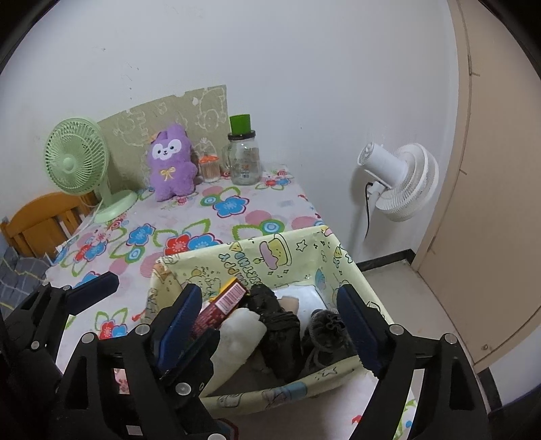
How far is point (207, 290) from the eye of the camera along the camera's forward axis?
0.234 m

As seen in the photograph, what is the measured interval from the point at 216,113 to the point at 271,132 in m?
0.182

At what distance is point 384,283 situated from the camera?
1106 millimetres

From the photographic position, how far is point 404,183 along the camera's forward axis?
1.757 ft

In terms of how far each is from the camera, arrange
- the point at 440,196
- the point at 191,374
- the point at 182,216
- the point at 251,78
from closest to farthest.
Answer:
1. the point at 191,374
2. the point at 182,216
3. the point at 251,78
4. the point at 440,196

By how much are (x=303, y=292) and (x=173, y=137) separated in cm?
53.1

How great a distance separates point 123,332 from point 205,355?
0.781 ft

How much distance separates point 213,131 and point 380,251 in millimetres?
1049

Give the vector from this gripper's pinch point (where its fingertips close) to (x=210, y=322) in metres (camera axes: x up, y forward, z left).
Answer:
(-0.043, 0.038, 0.053)

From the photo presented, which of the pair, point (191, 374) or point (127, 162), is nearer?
point (191, 374)

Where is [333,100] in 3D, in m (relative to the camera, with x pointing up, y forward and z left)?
(0.431, 0.561, -0.212)

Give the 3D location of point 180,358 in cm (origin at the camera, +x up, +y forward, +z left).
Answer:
(-5.9, 7.7, 4.1)

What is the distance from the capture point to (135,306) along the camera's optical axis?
260 millimetres

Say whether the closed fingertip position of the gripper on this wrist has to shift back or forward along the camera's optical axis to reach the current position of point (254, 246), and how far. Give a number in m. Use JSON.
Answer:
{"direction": "forward", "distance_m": 0.088}

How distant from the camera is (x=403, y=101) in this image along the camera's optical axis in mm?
565

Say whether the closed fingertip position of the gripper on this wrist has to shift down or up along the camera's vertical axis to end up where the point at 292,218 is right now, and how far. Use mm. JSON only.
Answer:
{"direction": "up", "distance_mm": 64}

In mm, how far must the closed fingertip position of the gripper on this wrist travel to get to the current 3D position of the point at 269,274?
113

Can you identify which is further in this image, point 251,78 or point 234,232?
point 251,78

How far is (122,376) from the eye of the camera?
0.162 m

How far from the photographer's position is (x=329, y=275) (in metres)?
0.218

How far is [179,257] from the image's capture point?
20.2 centimetres

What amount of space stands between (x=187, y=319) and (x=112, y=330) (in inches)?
10.32

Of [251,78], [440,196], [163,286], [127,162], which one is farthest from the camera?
[440,196]

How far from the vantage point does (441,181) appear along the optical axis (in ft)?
2.625

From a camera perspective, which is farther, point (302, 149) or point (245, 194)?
point (302, 149)

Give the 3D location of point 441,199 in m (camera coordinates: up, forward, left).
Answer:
(0.171, 0.819, -0.920)

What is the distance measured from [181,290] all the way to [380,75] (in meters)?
0.846
